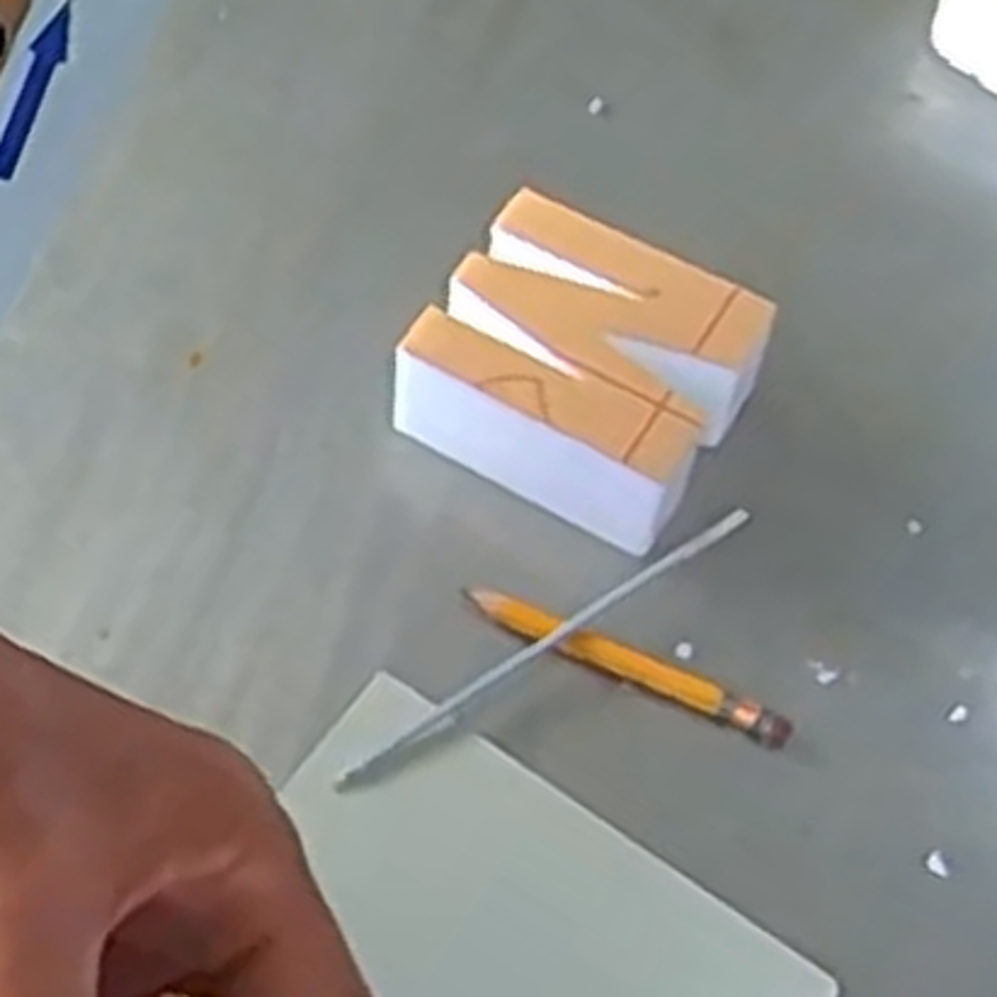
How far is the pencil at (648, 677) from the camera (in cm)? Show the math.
Edges: (466, 594), (790, 735)
Physical span across the view ≈ 9.6 cm
Apparent span = sqrt((790 - 466)^2 + (735 - 594)^2) = 353 px
Focal length ≈ 1750 px
Depth = focal length * physical span / apparent span = 1750 * 9.6 / 353 = 47.6 cm
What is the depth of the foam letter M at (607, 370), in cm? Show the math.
Edges: (448, 277), (732, 426)
Physical span across the view ≈ 9.3 cm
Apparent span = sqrt((732 - 448)^2 + (426 - 277)^2) = 321 px
Depth = focal length * physical span / apparent span = 1750 * 9.3 / 321 = 50.7 cm
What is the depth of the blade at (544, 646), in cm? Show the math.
Edges: (337, 788), (745, 509)
Physical span across the view ≈ 13.3 cm
Apparent span = sqrt((745 - 337)^2 + (788 - 509)^2) = 494 px
Depth = focal length * physical span / apparent span = 1750 * 13.3 / 494 = 47.1 cm
